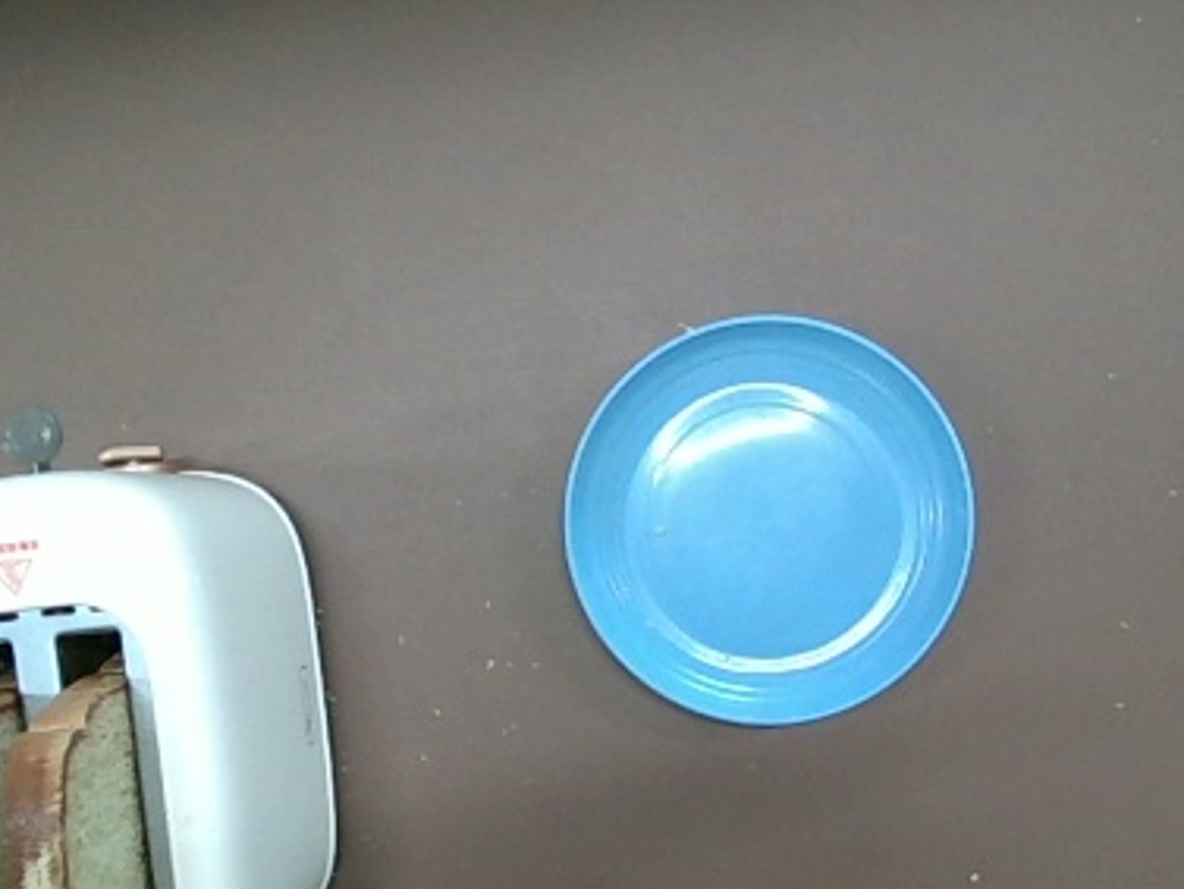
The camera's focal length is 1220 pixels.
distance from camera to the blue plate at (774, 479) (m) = 0.605
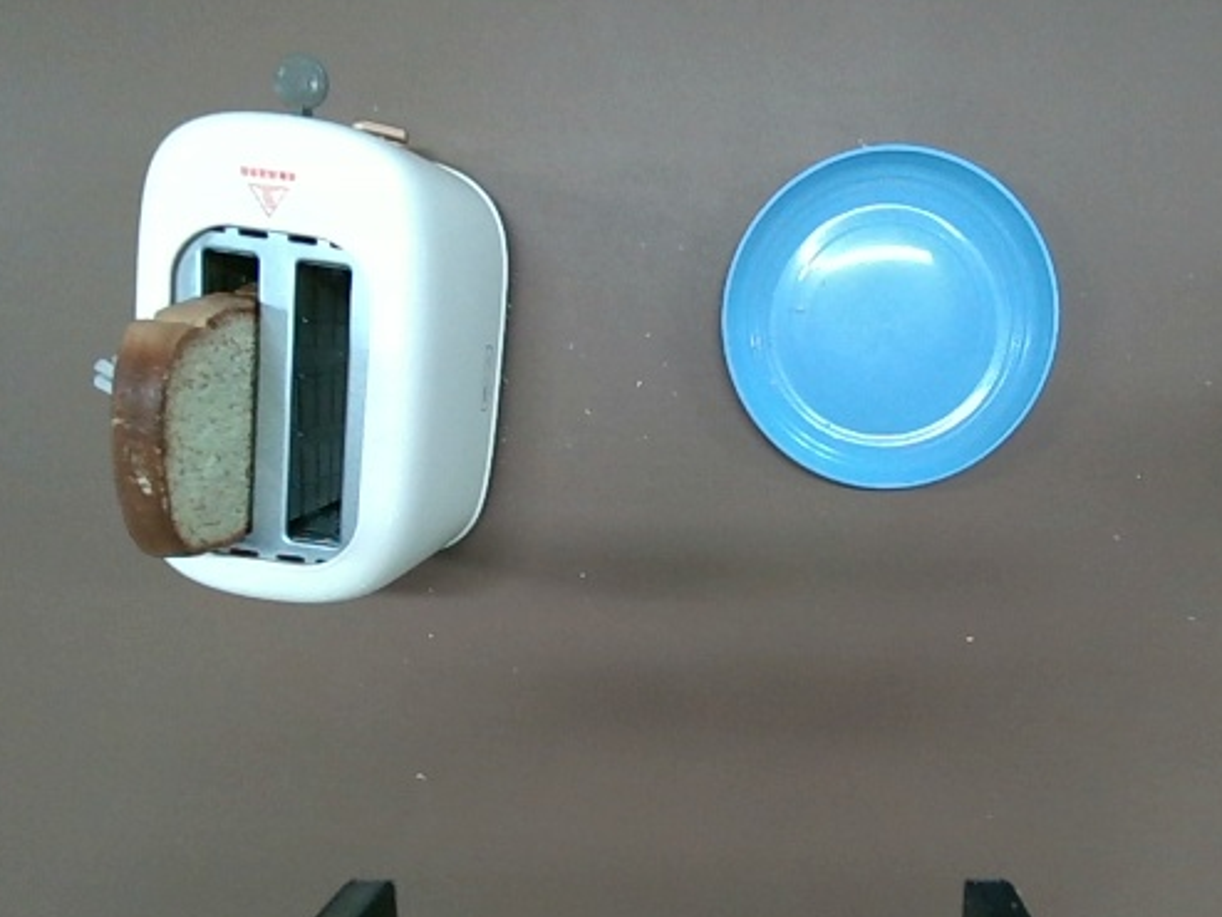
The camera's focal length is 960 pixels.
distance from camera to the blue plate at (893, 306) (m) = 0.579
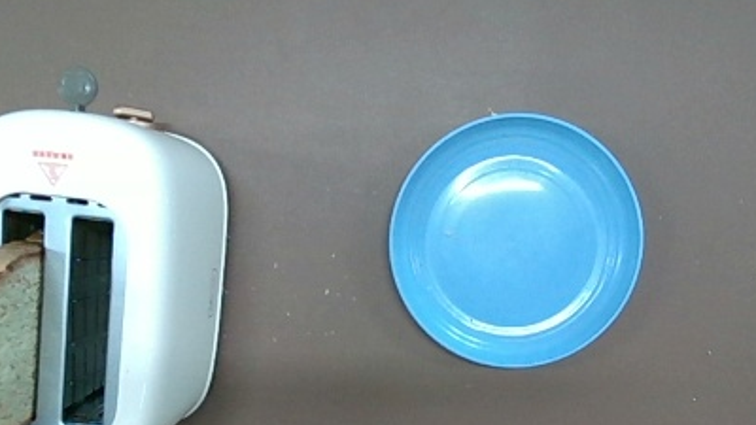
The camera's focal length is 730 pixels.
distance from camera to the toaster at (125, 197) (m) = 0.430
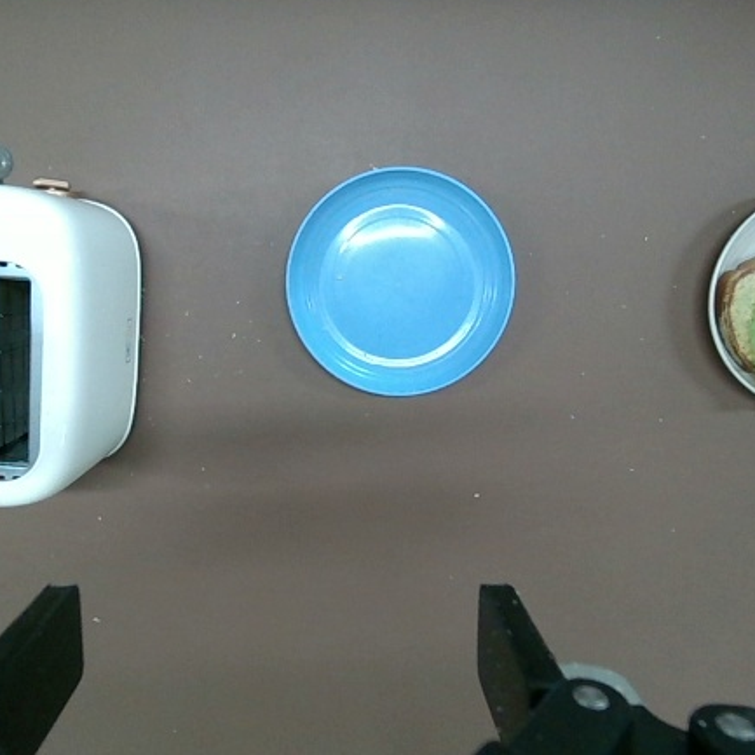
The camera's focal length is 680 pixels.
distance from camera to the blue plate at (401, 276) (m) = 0.602
